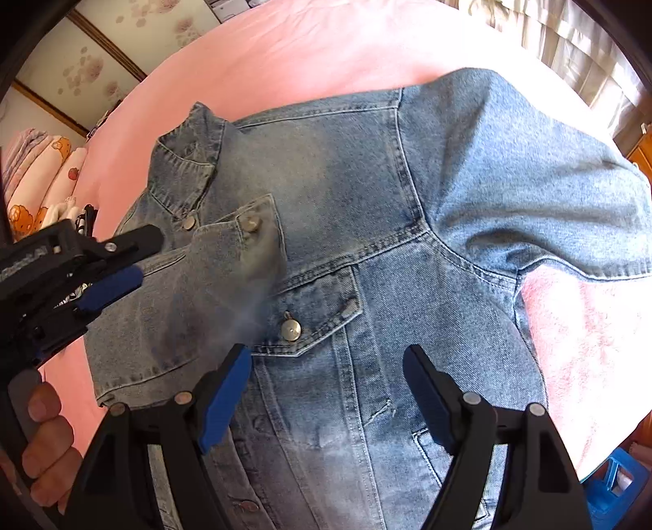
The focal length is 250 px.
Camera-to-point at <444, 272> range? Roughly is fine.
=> Around 16 cm.
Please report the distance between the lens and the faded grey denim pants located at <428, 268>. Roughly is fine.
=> Not visible.
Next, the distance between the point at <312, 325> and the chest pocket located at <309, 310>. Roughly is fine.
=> Around 1 cm.
